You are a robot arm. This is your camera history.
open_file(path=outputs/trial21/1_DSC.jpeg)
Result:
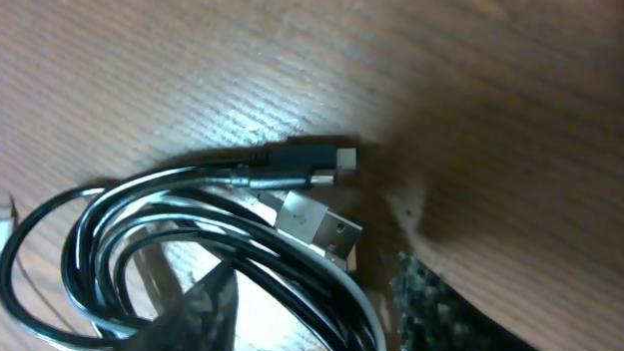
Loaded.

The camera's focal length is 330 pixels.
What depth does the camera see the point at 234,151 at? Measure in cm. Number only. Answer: 11.8
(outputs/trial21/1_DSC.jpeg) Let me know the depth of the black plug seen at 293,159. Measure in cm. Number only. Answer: 10.4
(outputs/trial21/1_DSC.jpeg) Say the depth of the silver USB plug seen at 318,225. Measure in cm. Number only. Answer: 10.2
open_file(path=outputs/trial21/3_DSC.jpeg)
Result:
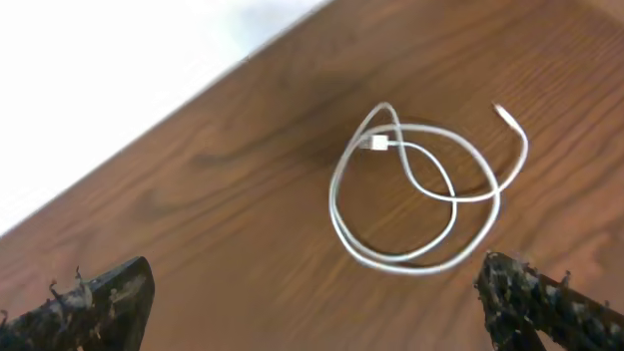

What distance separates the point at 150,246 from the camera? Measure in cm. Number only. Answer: 30.9
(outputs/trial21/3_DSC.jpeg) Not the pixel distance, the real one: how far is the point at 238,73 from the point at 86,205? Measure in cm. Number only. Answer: 21.4
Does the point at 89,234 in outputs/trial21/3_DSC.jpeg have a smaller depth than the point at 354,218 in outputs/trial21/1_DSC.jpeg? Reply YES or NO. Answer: NO
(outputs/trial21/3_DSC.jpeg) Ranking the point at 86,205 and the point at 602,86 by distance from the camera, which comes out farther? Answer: point at 86,205
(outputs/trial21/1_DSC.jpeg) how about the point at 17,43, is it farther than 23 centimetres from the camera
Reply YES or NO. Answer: NO
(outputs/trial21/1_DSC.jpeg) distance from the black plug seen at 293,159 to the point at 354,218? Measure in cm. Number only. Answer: 3.1
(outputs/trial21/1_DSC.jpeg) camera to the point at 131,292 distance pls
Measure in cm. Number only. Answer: 15.2
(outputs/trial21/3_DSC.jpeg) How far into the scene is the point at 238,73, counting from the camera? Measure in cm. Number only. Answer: 35.6
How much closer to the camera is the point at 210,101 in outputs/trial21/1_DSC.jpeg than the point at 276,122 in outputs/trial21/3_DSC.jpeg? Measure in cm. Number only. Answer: 21.0
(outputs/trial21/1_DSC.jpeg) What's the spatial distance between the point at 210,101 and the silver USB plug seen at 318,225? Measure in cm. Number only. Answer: 5.9
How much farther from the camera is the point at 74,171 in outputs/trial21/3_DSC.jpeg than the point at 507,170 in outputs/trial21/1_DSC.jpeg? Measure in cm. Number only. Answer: 23.9
